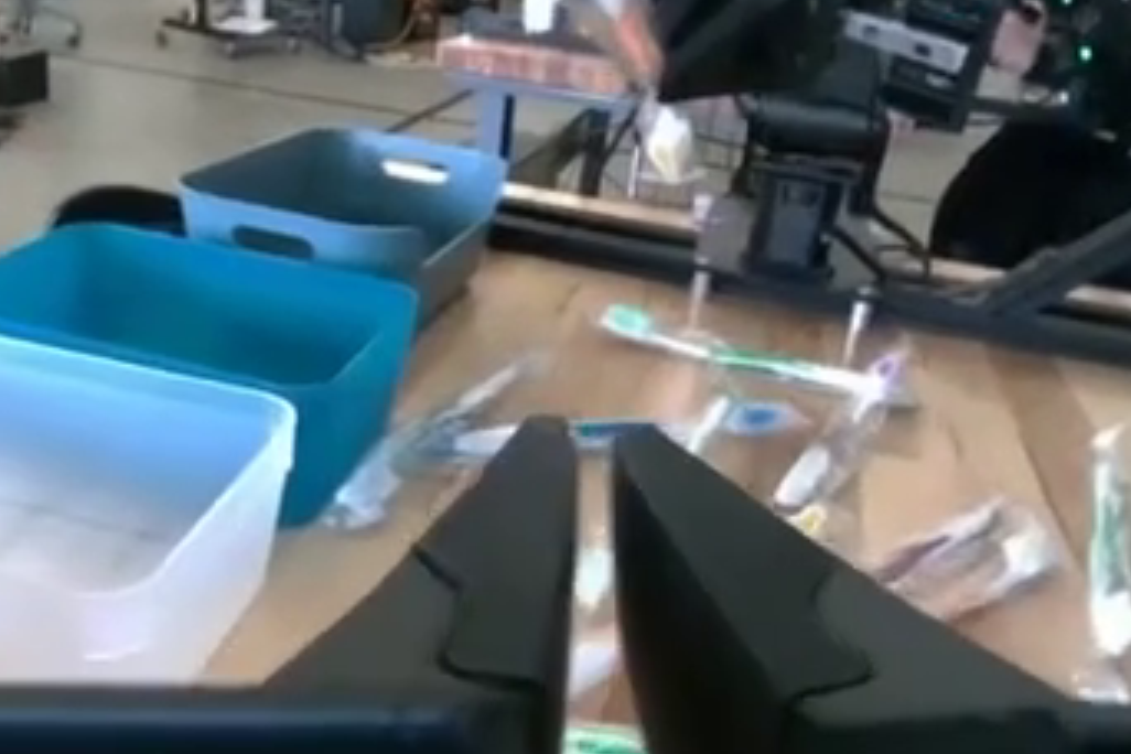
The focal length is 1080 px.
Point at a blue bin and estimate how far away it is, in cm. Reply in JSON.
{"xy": [368, 193], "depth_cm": 76.0}
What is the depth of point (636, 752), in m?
0.329
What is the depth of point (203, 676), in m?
0.348
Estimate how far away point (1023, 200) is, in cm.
204.0
